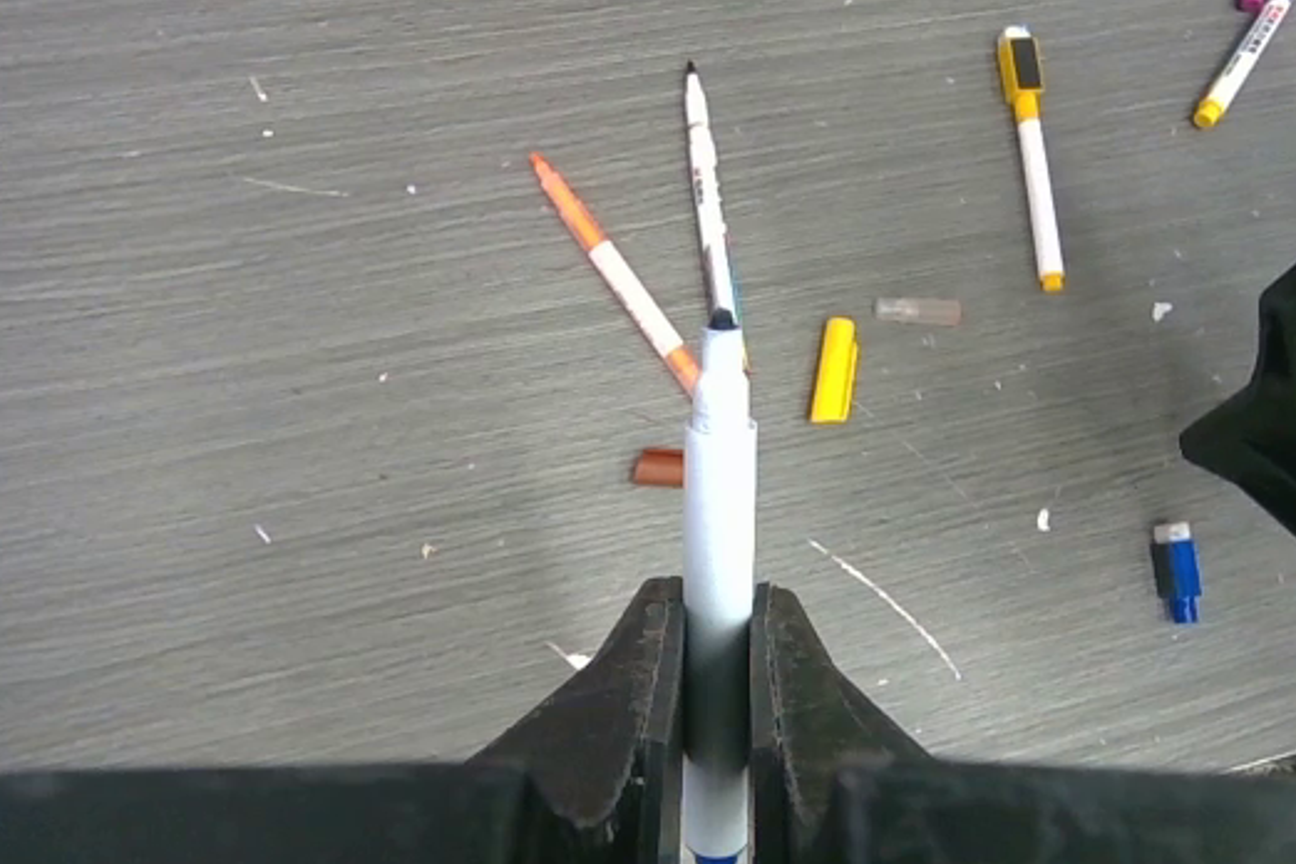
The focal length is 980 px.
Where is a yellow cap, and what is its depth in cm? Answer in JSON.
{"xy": [835, 371], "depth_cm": 37.2}
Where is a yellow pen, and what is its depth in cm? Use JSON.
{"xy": [1016, 48], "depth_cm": 40.1}
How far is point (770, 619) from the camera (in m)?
0.125
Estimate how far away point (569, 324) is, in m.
0.367
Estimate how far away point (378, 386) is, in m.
0.353
